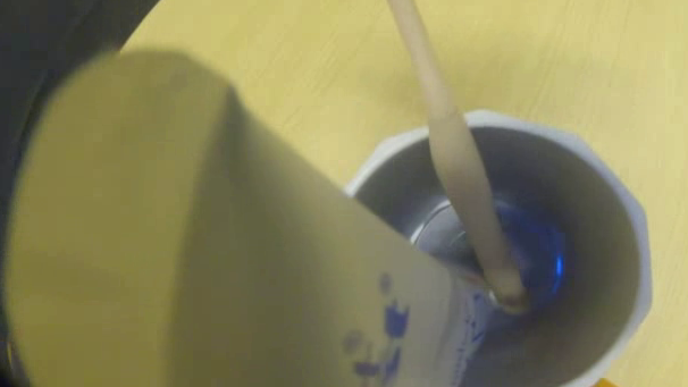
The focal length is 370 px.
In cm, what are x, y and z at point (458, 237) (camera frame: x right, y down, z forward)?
(4.6, 2.1, 14.4)

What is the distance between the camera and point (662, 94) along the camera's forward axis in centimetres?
14.6

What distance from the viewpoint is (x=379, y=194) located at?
105 millimetres

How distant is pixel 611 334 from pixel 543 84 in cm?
16.9

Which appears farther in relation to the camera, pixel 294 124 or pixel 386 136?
pixel 294 124

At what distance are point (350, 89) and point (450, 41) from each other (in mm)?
71

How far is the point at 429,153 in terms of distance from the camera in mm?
96

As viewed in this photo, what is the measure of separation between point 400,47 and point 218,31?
18.0cm

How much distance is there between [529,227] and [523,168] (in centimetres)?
4.3

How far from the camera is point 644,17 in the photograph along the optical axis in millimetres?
156

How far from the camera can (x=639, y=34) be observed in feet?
0.514

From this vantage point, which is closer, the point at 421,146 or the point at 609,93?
the point at 421,146

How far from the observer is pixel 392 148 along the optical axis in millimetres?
90

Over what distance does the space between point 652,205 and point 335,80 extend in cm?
20.9

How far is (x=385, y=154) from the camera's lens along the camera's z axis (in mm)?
91

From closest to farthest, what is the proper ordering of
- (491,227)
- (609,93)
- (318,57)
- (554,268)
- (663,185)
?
1. (491,227)
2. (554,268)
3. (663,185)
4. (609,93)
5. (318,57)

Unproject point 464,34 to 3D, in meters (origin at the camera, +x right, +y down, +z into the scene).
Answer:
(0.068, -0.114, 0.201)

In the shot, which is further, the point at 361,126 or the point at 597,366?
the point at 361,126

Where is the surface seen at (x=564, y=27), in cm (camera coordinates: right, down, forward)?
(12.9, -12.2, 17.8)

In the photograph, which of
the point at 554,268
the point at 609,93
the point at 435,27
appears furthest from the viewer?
the point at 435,27

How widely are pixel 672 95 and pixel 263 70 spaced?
0.276m

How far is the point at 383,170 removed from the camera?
95 mm

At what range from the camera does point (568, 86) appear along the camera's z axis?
171 millimetres
